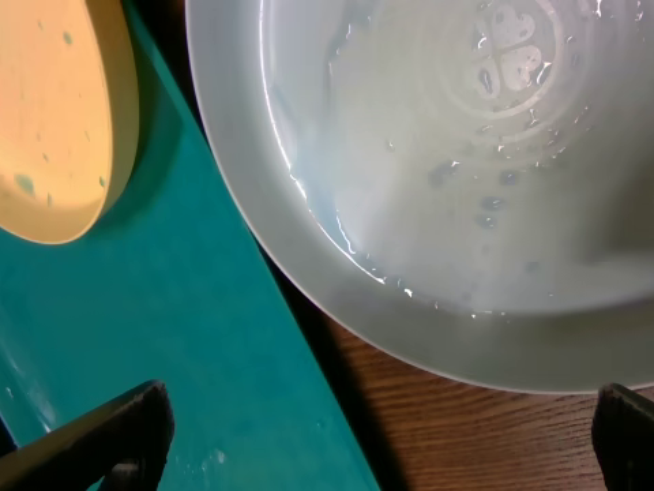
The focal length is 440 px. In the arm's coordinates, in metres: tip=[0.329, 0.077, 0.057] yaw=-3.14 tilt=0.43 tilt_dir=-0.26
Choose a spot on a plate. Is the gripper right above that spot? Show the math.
Plate: pixel (44, 97)
Spot straight below the gripper: (454, 296)
Offset right in the picture ≈ -0.195 m
Offset up in the picture ≈ 0.062 m
Picture right, in the arm's axes = (cos(yaw), sin(yaw)) = (cos(-3.14), sin(-3.14)) = (-1.000, -0.002)
Picture up, in the arm's axes = (-sin(yaw), cos(yaw)) = (0.002, -1.000)
Move = offset right × picture right + offset up × picture up = -0.195 × (-1.000, -0.002) + 0.062 × (0.002, -1.000) = (0.195, -0.062) m
Goal = tip + move = (0.329, 0.077) + (0.195, -0.062) = (0.524, 0.015) m
Distance to move = √(0.195² + (-0.062)²) = 0.205 m
Lined up (within 0.02 m)? 0.205 ≥ 0.02, so no
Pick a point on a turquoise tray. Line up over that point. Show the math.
Turquoise tray: pixel (119, 308)
Spot straight below the gripper: (454, 296)
Offset right in the picture ≈ -0.181 m
Offset up in the picture ≈ -0.045 m
Picture right, in the arm's axes = (cos(yaw), sin(yaw)) = (cos(-3.14), sin(-3.14)) = (-1.000, -0.002)
Picture up, in the arm's axes = (-sin(yaw), cos(yaw)) = (0.002, -1.000)
Move = offset right × picture right + offset up × picture up = -0.181 × (-1.000, -0.002) + (-0.045) × (0.002, -1.000) = (0.181, 0.045) m
Goal = tip + move = (0.329, 0.077) + (0.181, 0.045) = (0.510, 0.122) m
Distance to move = √(0.181² + 0.045²) = 0.187 m
Already lined up (within 0.02 m)? 0.187 ≥ 0.02, so no
